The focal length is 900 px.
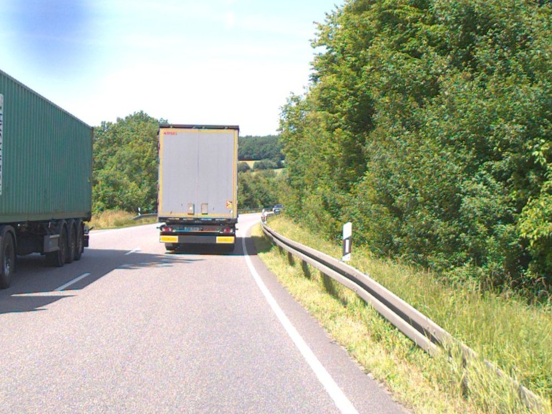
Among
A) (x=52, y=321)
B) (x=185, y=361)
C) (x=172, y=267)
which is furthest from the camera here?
(x=172, y=267)

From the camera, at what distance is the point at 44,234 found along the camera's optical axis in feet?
72.5

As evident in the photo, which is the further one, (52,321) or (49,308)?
(49,308)

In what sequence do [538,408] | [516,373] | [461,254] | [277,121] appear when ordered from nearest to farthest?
[538,408] → [516,373] → [461,254] → [277,121]

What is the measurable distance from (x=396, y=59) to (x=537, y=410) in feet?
46.6

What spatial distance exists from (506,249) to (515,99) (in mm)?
2275

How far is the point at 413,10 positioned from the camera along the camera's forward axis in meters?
18.9

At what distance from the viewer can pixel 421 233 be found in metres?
17.2

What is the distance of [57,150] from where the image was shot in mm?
20801

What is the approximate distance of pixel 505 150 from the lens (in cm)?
1405

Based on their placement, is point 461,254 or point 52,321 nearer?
point 52,321

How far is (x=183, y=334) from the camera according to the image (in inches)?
425

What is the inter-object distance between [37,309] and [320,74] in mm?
24267

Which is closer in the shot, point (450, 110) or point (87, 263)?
point (450, 110)

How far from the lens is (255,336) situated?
35.5 feet

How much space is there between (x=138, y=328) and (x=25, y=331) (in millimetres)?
1395

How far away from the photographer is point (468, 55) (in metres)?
17.5

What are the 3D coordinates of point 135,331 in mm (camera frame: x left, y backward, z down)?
(1718, -10934, 1455)

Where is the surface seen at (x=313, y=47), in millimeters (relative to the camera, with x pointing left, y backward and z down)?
(-1499, -36515, -6144)

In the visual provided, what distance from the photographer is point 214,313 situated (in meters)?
13.0

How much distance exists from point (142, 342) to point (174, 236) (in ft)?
57.8

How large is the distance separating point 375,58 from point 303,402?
14.7 meters

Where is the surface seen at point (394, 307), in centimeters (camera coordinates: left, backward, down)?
(-131, -1013, 106)
